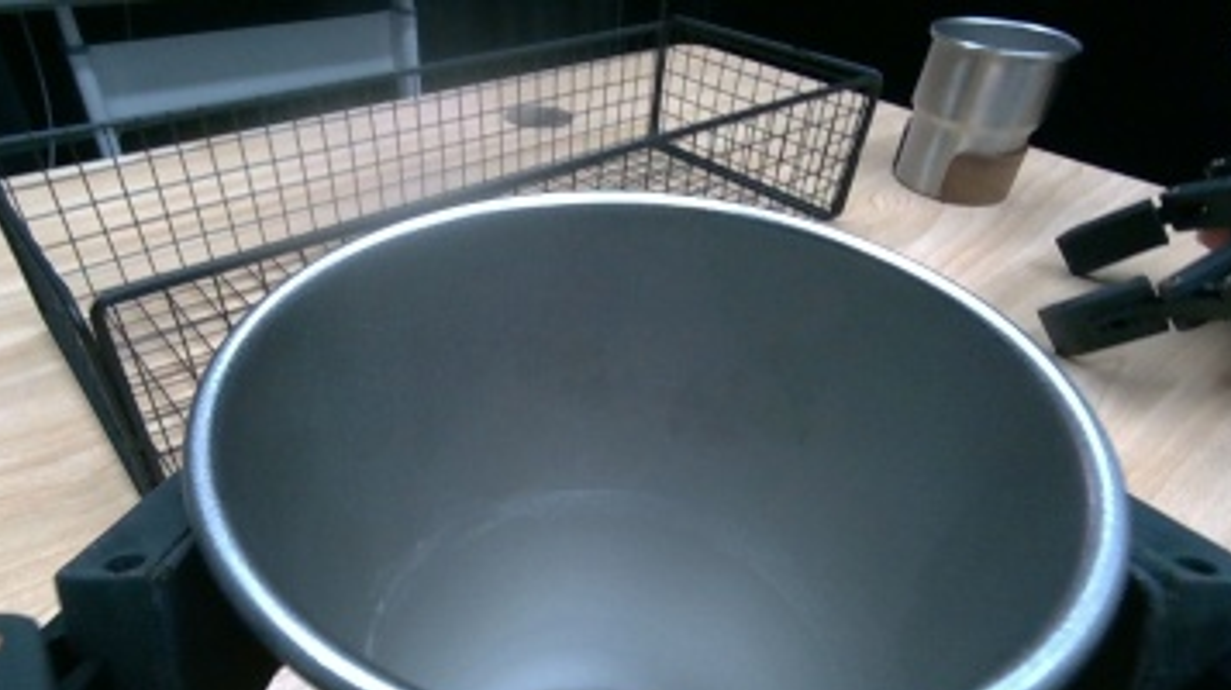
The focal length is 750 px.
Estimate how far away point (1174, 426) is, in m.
0.290
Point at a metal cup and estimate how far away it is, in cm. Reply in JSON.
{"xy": [994, 60], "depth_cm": 39.1}
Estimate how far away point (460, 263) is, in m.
0.092
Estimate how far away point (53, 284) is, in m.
0.201
